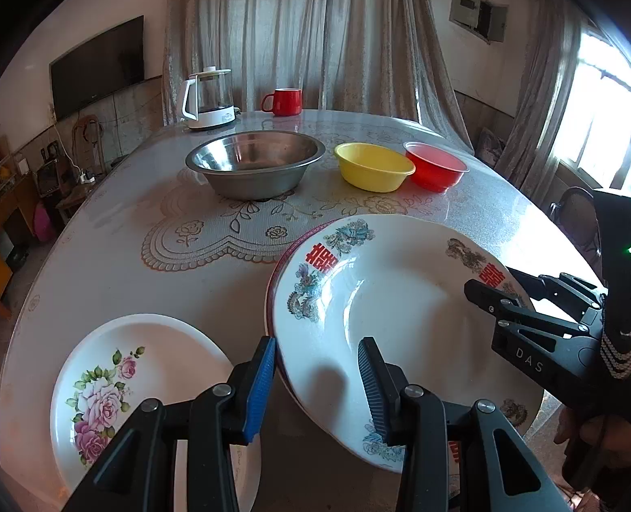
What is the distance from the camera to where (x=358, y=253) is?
191 millimetres

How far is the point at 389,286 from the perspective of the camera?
188 millimetres

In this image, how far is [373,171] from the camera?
288 millimetres

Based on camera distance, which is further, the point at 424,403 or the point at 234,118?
the point at 234,118

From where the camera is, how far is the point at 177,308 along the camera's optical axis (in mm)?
171

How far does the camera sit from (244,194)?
269mm

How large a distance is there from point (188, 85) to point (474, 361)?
725mm

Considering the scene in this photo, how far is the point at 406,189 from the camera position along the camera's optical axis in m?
0.35

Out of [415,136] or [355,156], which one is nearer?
[355,156]

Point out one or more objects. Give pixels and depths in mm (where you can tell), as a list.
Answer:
- steel bowl (255, 161): 334 mm
- glass kettle (208, 98)
- red-rimmed plate (274, 278)
- red bowl (435, 170): 320 mm
- red mug (284, 100): 635 mm
- yellow bowl (372, 165)

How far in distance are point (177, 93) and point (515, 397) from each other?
211.7 cm

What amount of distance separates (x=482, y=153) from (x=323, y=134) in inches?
97.64

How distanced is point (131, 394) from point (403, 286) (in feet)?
0.71

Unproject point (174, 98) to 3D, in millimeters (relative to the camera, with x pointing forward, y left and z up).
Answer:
(1341, 1021, 1183)

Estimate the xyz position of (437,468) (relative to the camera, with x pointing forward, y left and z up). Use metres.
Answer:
(0.037, -0.029, -0.050)

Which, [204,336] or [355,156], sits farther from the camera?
[355,156]

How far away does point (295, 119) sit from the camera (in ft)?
2.10

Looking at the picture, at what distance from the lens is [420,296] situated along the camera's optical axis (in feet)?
0.60
